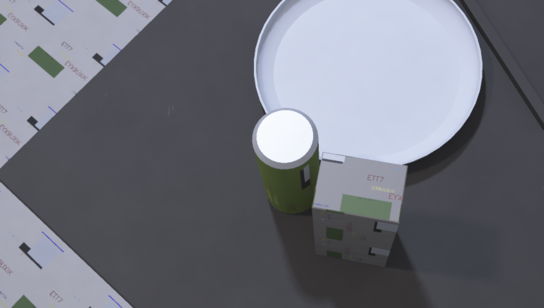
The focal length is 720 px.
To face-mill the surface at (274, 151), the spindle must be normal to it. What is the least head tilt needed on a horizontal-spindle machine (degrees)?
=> 90 deg
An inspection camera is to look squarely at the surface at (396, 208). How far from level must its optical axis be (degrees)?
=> 90 deg
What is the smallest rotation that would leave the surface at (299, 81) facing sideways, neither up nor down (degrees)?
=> 90 deg
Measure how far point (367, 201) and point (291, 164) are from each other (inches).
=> 3 in
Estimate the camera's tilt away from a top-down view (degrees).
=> 21 deg
